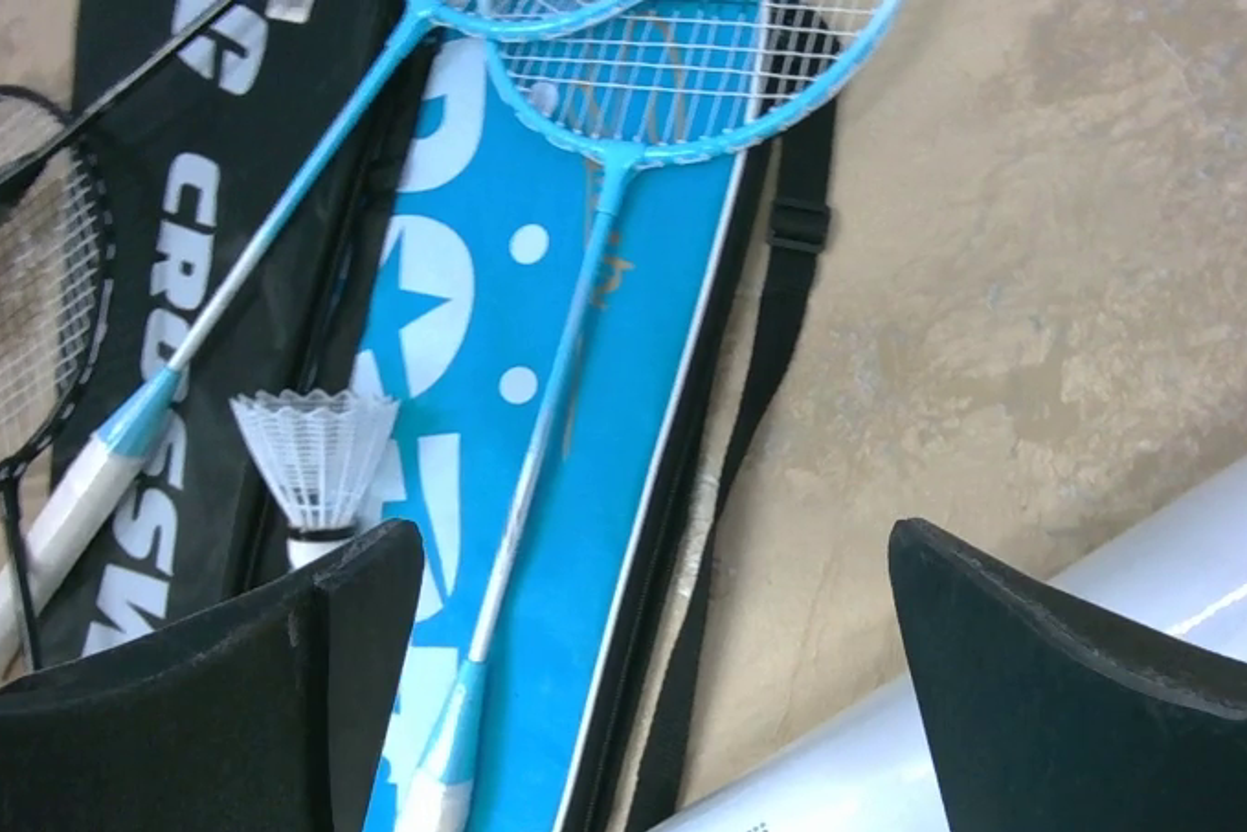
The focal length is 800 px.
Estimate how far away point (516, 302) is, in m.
0.337
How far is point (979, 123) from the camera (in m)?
0.297
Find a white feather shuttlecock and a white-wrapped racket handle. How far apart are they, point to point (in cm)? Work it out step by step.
White feather shuttlecock: pixel (314, 436), depth ≈ 30.7 cm
White-wrapped racket handle: pixel (434, 809), depth ≈ 29.8 cm
Difference across the image ≈ 14.8 cm
Depth difference = 30.7 - 29.8 = 0.9 cm
Total distance = sqrt(difference across the image^2 + depth difference^2) = sqrt(14.8^2 + 0.9^2) = 14.8 cm
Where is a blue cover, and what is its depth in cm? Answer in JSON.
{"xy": [483, 248], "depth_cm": 34.7}
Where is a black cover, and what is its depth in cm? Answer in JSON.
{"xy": [228, 114], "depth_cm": 41.0}
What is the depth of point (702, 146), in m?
0.307
